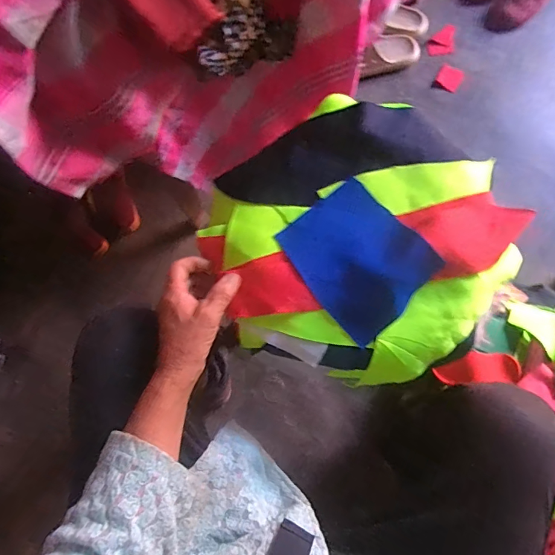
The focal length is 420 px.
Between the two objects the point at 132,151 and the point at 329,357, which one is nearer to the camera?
the point at 329,357

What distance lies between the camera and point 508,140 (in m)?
0.94

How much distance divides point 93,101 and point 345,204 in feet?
1.02

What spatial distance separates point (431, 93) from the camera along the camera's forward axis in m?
0.97

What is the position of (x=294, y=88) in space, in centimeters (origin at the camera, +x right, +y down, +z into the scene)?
(2.8, -30.8, 67.8)

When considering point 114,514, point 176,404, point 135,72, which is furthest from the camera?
point 135,72

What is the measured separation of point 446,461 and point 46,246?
32.55 inches

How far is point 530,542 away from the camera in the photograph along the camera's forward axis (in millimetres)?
375

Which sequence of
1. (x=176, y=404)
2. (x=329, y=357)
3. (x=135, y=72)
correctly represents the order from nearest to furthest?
1. (x=176, y=404)
2. (x=329, y=357)
3. (x=135, y=72)

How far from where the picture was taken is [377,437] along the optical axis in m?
0.79

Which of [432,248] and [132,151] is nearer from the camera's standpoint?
[432,248]

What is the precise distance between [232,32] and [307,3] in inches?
5.96

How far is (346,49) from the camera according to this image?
2.058 ft

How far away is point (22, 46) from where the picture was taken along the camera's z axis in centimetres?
39.4

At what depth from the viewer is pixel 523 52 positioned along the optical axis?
1.00 m

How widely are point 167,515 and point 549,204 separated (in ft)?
3.10

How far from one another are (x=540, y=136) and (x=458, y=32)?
322 mm

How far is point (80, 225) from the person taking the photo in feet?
2.95

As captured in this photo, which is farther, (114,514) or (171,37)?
(171,37)

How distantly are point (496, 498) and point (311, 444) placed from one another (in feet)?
1.51

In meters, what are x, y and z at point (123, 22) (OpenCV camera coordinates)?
(-0.161, -0.268, 0.437)

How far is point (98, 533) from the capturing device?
332mm

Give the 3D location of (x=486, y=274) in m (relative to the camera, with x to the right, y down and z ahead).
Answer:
(0.219, -0.003, 0.435)
